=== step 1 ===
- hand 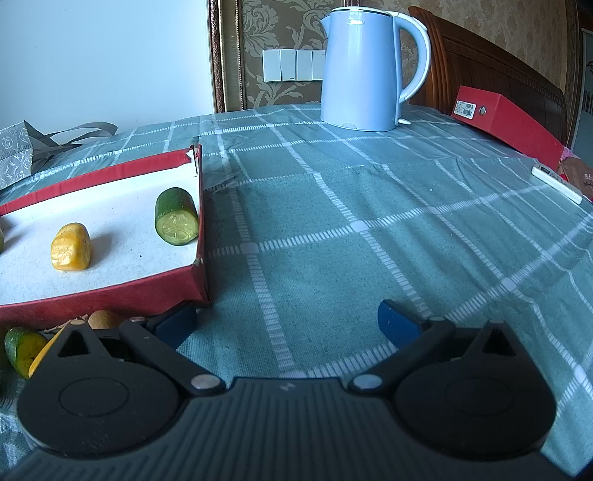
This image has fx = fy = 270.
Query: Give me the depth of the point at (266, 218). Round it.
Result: Depth: 23 cm.
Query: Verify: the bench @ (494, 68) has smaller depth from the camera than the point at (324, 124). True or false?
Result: False
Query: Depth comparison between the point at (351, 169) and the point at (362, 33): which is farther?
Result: It would be the point at (362, 33).
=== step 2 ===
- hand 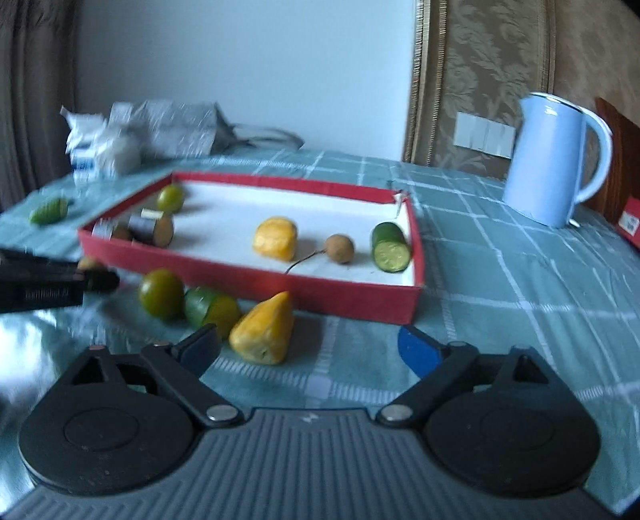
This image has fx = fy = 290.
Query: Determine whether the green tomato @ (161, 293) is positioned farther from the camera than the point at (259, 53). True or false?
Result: False
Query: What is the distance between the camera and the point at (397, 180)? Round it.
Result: I'd estimate 51 cm.
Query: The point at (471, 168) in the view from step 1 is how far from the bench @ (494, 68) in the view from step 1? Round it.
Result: Close to 99 cm.
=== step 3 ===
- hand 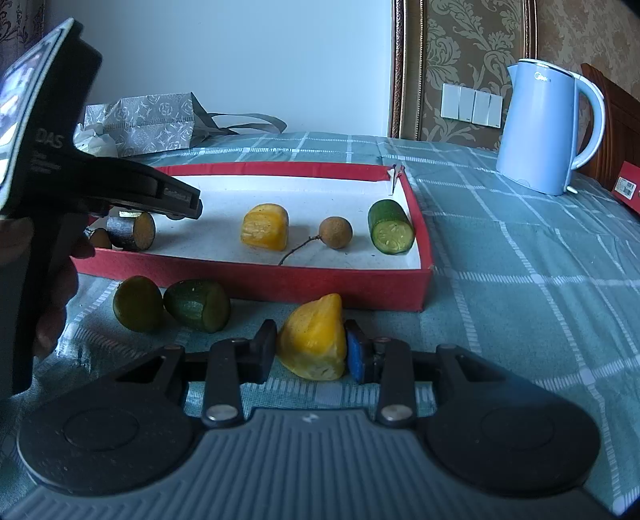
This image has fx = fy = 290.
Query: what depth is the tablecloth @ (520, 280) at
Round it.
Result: It's roughly 21 cm from the lens.
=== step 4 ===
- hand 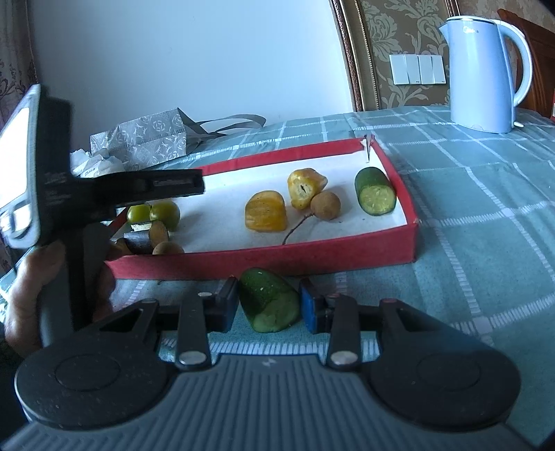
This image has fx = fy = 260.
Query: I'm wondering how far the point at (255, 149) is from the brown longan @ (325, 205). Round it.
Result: Looks like 30 cm.
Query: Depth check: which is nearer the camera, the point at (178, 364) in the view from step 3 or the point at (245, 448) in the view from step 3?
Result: the point at (245, 448) in the view from step 3
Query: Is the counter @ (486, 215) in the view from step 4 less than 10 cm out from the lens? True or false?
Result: False
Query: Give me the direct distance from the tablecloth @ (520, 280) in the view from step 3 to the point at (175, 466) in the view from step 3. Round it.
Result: About 27 cm.
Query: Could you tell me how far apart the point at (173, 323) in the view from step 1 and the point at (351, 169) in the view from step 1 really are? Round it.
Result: About 27 cm, straight-line.
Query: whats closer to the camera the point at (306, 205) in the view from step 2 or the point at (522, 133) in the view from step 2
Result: The point at (306, 205) in the view from step 2 is closer.
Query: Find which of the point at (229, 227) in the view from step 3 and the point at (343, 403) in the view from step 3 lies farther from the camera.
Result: It would be the point at (229, 227) in the view from step 3.
